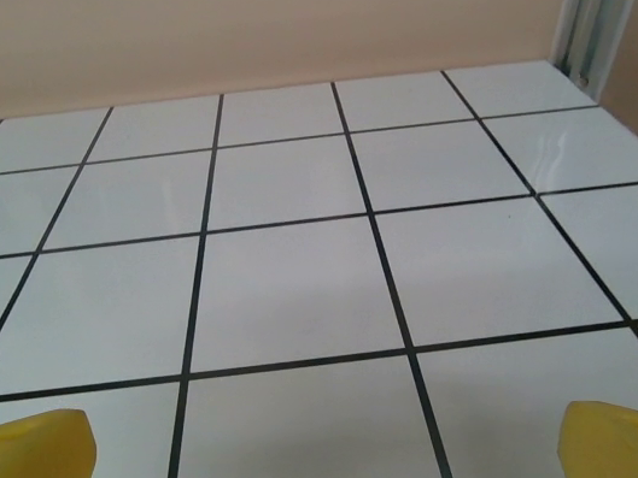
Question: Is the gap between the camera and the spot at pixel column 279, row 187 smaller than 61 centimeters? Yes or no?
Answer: Yes.

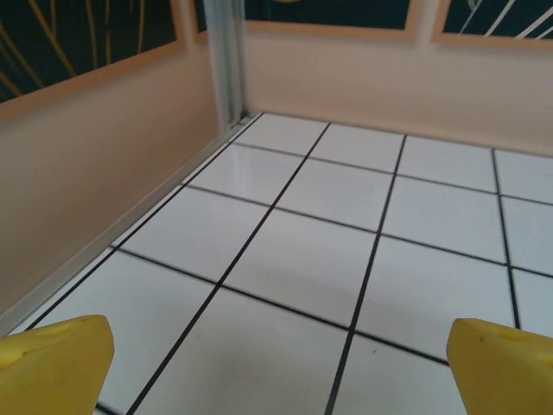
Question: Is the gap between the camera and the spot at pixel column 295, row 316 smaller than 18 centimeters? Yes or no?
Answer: No.

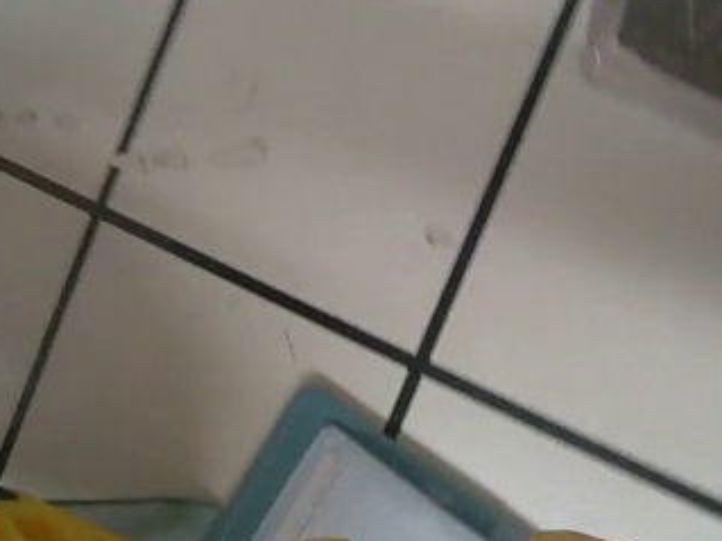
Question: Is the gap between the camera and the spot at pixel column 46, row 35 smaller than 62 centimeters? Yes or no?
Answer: Yes.

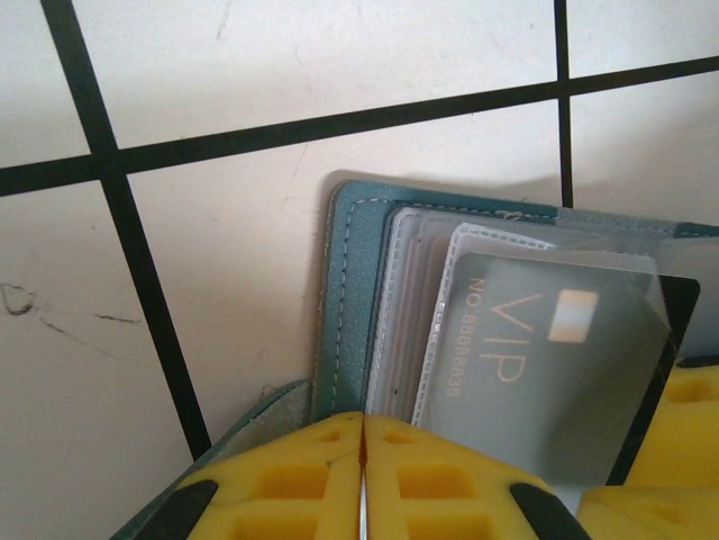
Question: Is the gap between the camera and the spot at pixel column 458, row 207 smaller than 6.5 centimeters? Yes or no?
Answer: No.

